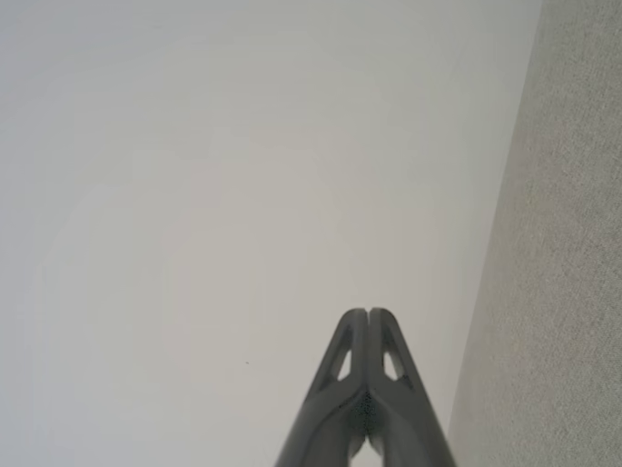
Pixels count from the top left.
(1) Which of the point at column 54, row 335 and the point at column 481, row 424 is at the front, depth-wise?
Solution: the point at column 481, row 424
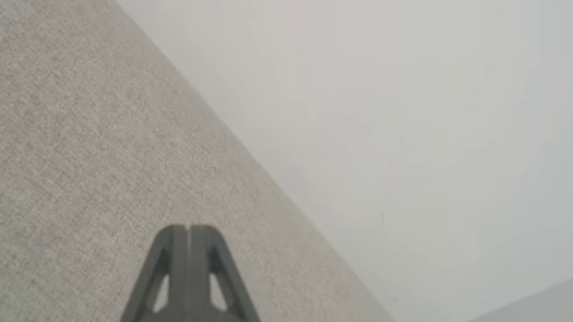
(2) Which of the point at column 241, row 121 and the point at column 514, row 278 is at the front, depth-wise?
Solution: the point at column 241, row 121
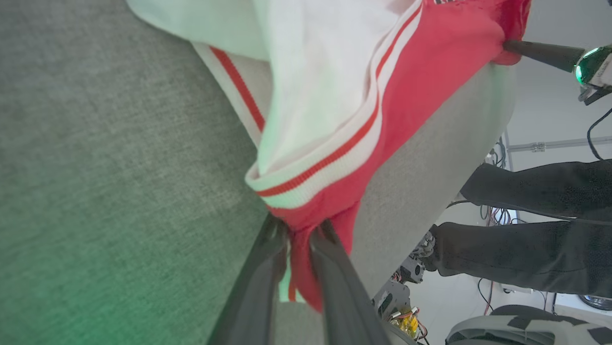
(3) Which of the point at column 295, row 326 and the point at column 138, row 215 is at the front, depth-wise?
Solution: the point at column 138, row 215
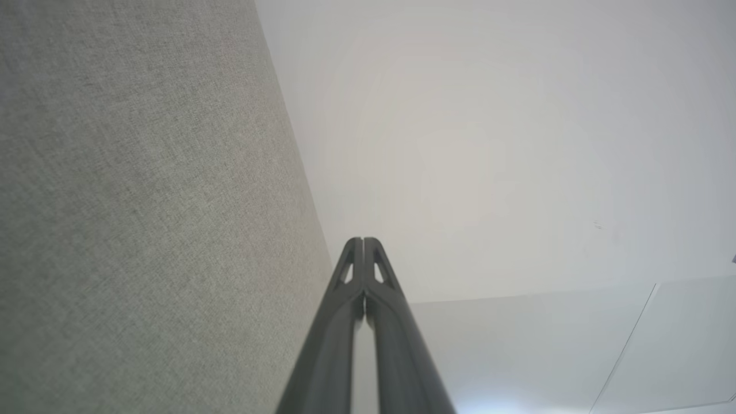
(4) Which of the point at column 131, row 374 and the point at column 268, row 168 is at the front, depth-wise?
Solution: the point at column 131, row 374
